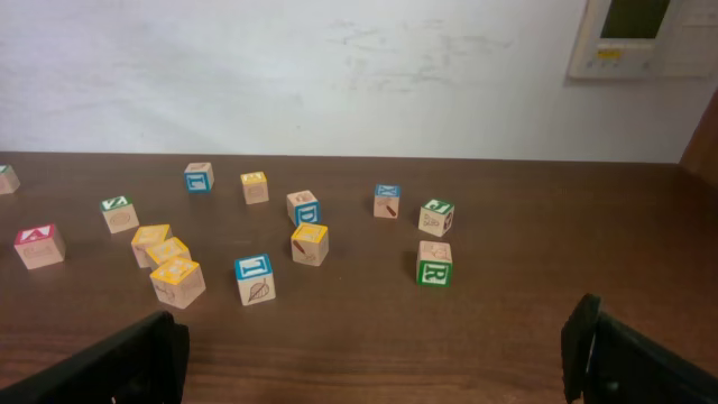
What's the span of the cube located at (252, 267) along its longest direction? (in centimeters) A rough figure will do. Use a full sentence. The real-world length of the cube located at (252, 267) comes to approximately 4cm.
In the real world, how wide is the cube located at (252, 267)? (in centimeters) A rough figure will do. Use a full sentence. To grasp the cube located at (252, 267), the gripper must open about 3cm.
